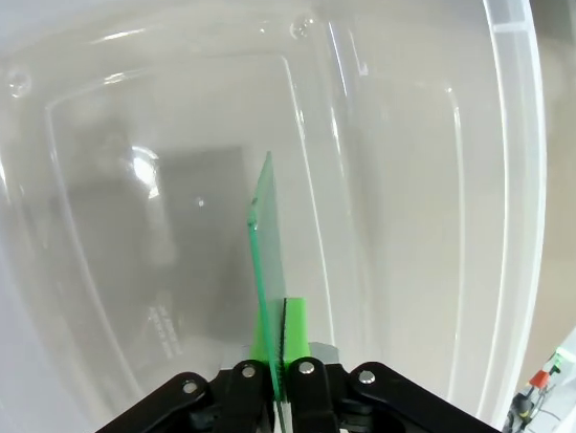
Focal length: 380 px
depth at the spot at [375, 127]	7.6 inches
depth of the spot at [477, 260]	6.4 inches
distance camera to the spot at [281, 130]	7.3 inches
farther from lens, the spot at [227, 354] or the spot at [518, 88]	The spot at [227, 354]
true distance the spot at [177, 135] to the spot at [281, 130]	2.0 inches
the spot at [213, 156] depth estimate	6.7 inches
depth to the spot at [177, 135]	6.3 inches
